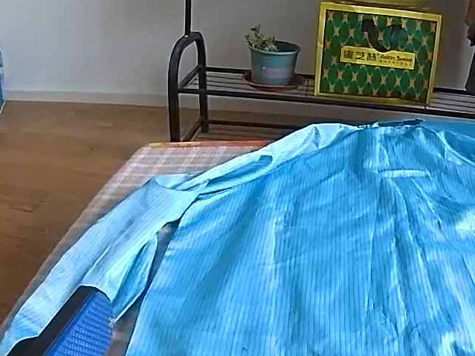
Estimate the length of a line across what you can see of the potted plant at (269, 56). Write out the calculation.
Real span ≈ 15.3 cm
Endpoints: (263, 86), (274, 37)
Apparent span = √((274 − 263)² + (86 − 37)²) = 50 px
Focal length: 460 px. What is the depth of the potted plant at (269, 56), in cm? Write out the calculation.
Distance from the camera = focal length × real span ÷ apparent span = 460 × 15.3 ÷ 50 = 140.8 cm
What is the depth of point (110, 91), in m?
1.820
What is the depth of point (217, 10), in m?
1.578
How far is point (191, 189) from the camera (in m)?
0.631
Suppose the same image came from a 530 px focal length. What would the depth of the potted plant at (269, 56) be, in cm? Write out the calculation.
Distance from the camera = focal length × real span ÷ apparent span = 530 × 15.3 ÷ 50 = 162.2 cm
